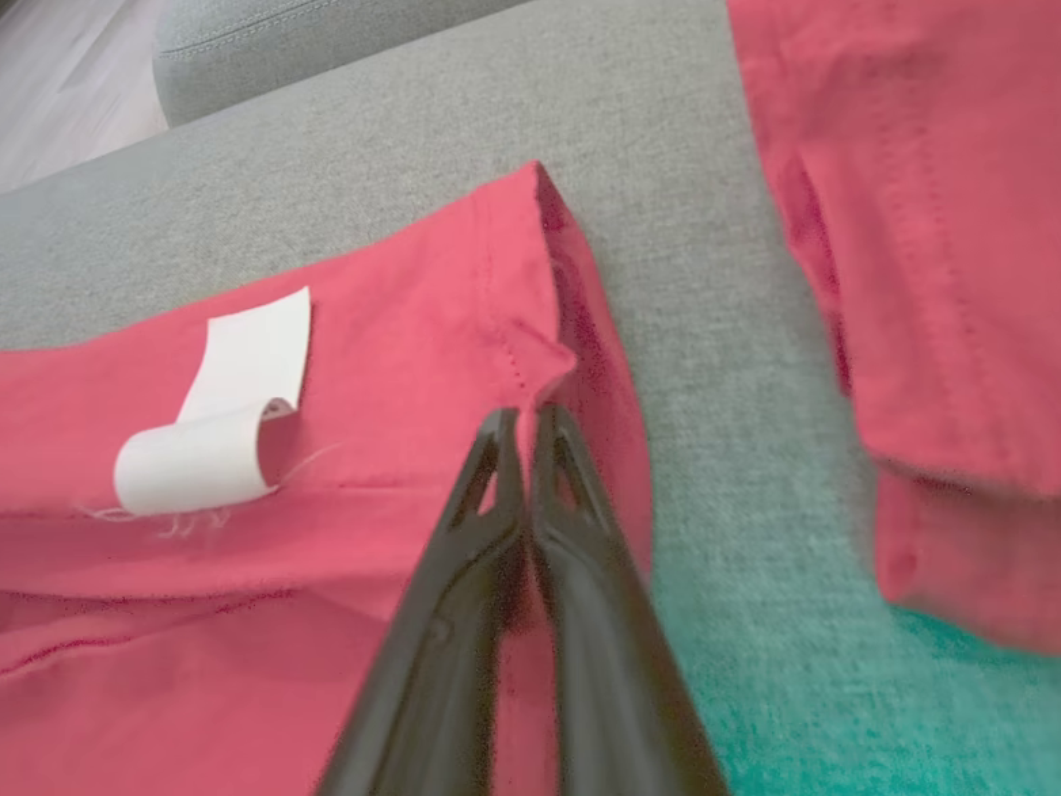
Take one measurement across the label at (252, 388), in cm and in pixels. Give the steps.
Real span ~ 4.9 cm
Opposite edges: (166, 513), (310, 305)
Span in the image = sqrt((310 - 166)**2 + (513 - 305)**2) = 253 px
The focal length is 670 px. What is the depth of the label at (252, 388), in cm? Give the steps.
Depth = focal length * real span / span in the image = 670 * 4.9 / 253 = 13.0 cm
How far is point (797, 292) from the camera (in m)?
0.131
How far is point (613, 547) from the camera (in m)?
0.074
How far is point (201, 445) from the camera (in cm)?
11.8
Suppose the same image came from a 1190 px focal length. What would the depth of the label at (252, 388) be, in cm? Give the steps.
Depth = focal length * real span / span in the image = 1190 * 4.9 / 253 = 23.0 cm
